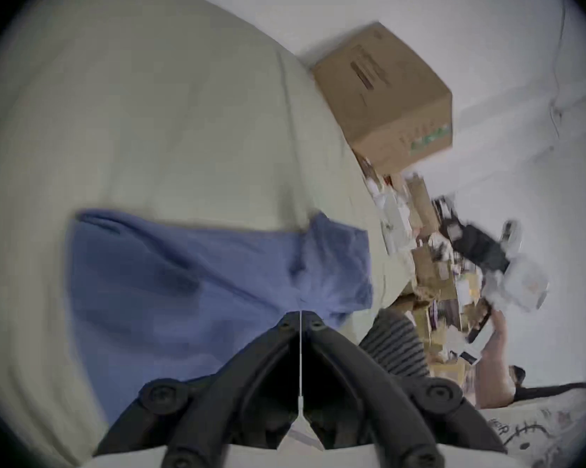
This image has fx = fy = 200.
Please verify whether the lens is less than 60 centimeters from pixel column 339, row 60. Reply YES or NO.
Answer: NO
Guess how far pixel column 443, row 174 is from the lens. [centimeters] Roughly is fine.
Answer: About 208 centimeters from the camera.
Pixel column 366, row 326 — depth? [centimeters] Roughly is fine.
Answer: Maybe 38 centimeters.
How much distance separates the camera from pixel column 174, row 134? [centimeters] Roughly is fine.
Answer: Looks like 19 centimeters.
